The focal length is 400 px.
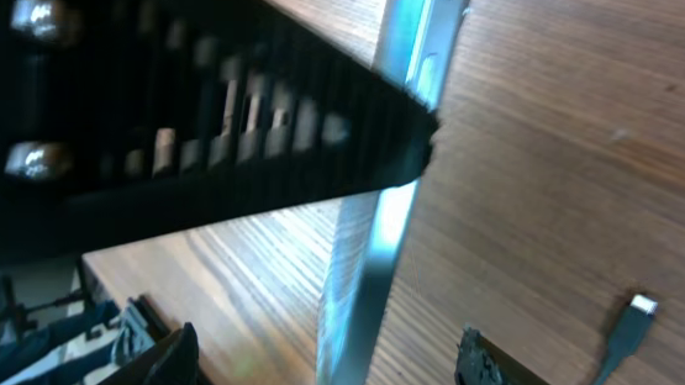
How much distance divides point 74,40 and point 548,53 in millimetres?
214

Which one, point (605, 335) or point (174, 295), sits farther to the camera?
point (174, 295)

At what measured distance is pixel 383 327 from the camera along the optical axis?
276mm

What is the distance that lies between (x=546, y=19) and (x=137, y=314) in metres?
0.470

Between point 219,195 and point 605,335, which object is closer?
point 219,195

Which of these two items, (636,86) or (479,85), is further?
(479,85)

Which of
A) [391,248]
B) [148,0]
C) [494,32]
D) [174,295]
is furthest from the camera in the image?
[174,295]

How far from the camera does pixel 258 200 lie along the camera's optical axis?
6.9cm

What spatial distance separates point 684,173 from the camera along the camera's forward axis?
0.181m

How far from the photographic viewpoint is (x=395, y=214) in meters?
0.089

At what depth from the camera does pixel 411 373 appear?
26.6 cm

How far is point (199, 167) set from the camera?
6.7 centimetres

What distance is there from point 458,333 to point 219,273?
0.234 metres

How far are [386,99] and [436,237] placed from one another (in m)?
0.192

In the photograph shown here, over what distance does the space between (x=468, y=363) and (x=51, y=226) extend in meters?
0.084

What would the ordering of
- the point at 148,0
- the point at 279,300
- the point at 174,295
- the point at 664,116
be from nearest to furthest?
the point at 148,0, the point at 664,116, the point at 279,300, the point at 174,295

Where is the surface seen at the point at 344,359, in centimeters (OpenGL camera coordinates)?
(0.1, -4.1, -9.7)

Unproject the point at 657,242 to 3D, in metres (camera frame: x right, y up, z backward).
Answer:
(0.145, -0.023, -0.188)

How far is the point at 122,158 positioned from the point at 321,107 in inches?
1.34

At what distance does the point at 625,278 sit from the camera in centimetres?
19.5

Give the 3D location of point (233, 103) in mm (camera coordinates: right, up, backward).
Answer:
(-18, 15, -66)

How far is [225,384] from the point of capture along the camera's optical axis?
0.390m

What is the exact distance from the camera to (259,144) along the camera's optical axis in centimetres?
6.8
